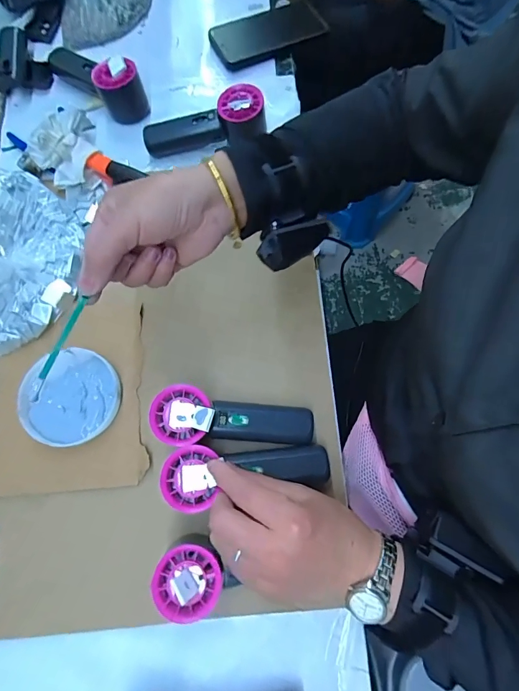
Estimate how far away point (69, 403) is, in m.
0.38
